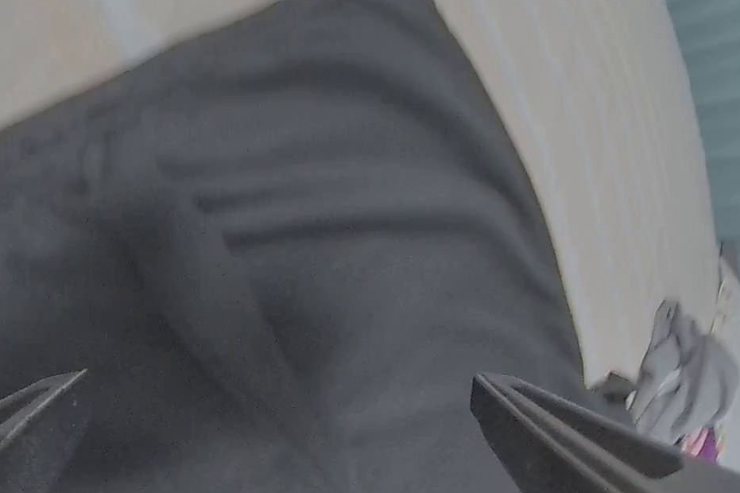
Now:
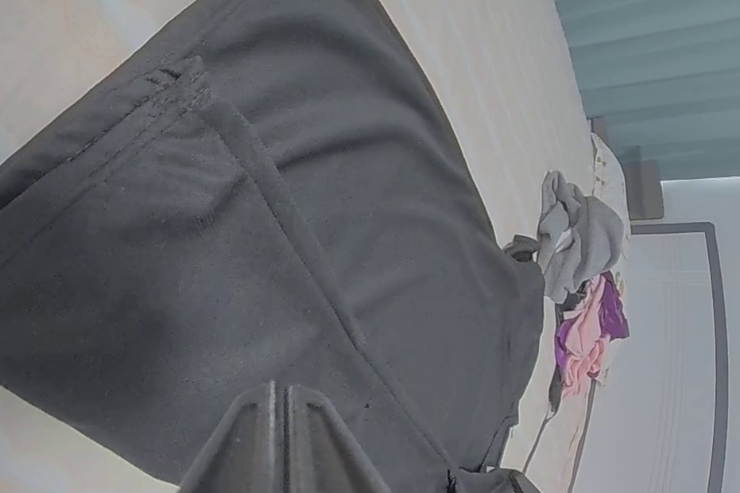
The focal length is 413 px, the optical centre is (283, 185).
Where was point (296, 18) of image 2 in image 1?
[352, 62]
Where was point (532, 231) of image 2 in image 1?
[632, 369]
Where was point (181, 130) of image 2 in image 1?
[160, 165]
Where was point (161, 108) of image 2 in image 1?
[140, 135]
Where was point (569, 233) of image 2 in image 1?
[677, 375]
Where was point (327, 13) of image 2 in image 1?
[396, 63]
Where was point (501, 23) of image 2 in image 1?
[630, 116]
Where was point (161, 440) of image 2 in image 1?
out of view
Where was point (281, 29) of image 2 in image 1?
[328, 71]
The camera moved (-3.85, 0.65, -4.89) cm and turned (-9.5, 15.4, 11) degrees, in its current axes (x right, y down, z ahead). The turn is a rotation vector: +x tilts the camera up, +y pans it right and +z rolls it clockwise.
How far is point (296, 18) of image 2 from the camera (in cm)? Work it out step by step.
Same point in image 1: (352, 62)
Lens distortion: small
Without the rotation = (352, 62) rotated by (9.5, -15.4, -11) degrees = (208, -18)
Disparity in x = 208 - 296 = -88 px
Pixels from centre = 208 - 283 = -75 px
Depth = (focal length × move right - pixels from centre × move ahead) / disparity = (413 × (-3.85) - (-75) × (-4.89)) / (-88) = (-1590.05 - 366.75) / (-88) = -1956.8 / (-88) = 22.2 cm
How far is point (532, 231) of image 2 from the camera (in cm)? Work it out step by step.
Same point in image 1: (632, 369)
Lens distortion: too large to triangulate
Depth by eye ≈ 55.8 cm
